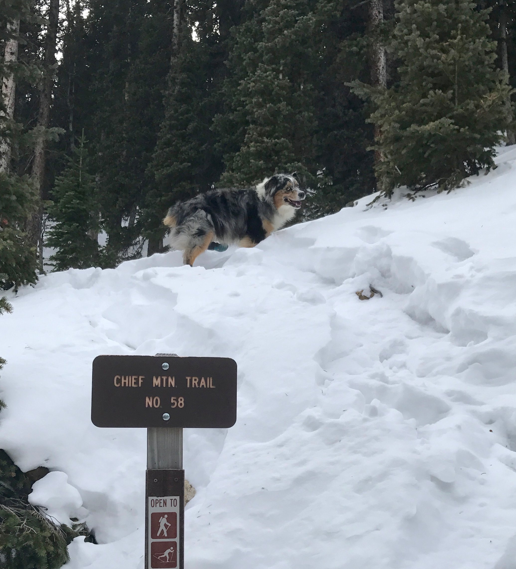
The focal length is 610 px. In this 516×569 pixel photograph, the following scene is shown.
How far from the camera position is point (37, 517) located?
4.21 metres

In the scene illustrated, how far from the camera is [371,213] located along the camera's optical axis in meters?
9.81

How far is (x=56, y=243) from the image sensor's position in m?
14.8

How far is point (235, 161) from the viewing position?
47.2 ft

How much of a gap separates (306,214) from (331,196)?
111 cm

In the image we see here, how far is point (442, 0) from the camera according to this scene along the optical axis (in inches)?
393

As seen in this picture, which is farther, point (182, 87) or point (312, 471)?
point (182, 87)

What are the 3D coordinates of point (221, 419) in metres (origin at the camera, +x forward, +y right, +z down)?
(3.23, -0.19, 0.71)

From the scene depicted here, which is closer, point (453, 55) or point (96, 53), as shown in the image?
point (453, 55)

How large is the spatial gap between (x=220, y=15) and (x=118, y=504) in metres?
18.9

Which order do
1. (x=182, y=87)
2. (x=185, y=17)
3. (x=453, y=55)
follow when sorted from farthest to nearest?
(x=185, y=17)
(x=182, y=87)
(x=453, y=55)

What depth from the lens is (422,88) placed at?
9686mm

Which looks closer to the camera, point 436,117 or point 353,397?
point 353,397

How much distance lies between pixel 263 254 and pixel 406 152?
2893 millimetres

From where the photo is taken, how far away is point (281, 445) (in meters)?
4.55

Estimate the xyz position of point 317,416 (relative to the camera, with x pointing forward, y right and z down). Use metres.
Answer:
(4.70, 0.46, 1.03)

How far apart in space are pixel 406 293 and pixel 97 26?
22.5 m

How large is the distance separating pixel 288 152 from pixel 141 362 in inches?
446

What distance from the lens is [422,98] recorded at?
9.57 m

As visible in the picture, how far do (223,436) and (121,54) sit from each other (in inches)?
861

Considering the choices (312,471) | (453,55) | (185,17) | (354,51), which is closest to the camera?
(312,471)

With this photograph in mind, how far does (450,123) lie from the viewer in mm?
8984

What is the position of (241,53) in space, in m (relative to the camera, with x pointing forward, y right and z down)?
(16.72, -0.45, -6.40)
